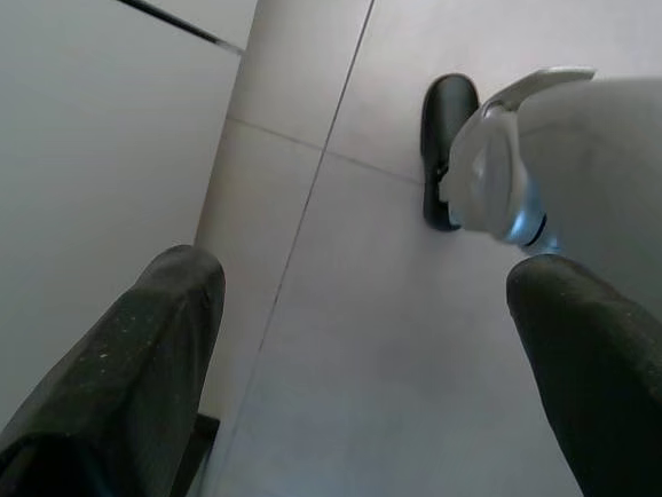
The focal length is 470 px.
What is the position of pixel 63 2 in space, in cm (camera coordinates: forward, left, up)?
(21.3, 12.1, 11.2)

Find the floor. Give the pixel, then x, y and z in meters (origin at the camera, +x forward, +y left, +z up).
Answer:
[383,350], at (0.668, -0.075, -0.147)

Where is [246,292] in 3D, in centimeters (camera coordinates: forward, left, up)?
(66.4, 11.9, -6.2)

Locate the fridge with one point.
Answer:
(86,143)

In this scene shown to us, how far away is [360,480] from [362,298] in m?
0.310

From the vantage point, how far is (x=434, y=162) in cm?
56.5

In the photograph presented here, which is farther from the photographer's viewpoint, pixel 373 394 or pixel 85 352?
pixel 373 394

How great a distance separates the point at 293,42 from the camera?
567 millimetres

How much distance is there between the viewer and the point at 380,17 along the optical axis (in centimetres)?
54.8

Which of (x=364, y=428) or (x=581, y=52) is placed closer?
(x=581, y=52)

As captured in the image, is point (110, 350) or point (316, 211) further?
point (316, 211)

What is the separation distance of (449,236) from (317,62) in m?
0.279

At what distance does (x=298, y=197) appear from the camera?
0.622 m

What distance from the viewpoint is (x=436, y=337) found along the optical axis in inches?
25.76

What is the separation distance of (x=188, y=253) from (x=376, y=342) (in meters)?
0.593

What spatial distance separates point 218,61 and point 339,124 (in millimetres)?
208

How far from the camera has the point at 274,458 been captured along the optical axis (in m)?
0.742

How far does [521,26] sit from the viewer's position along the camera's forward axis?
0.535 m

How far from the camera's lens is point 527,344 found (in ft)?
0.314
